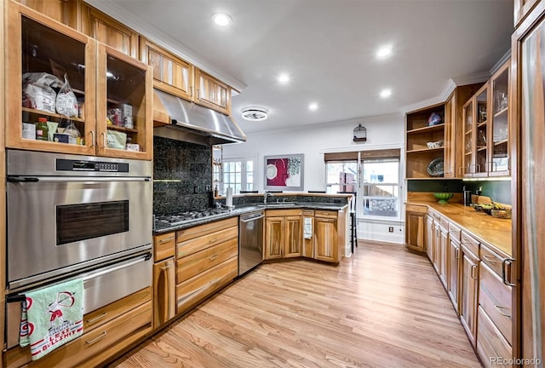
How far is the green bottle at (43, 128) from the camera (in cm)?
138.1
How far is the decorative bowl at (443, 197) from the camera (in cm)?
409.0
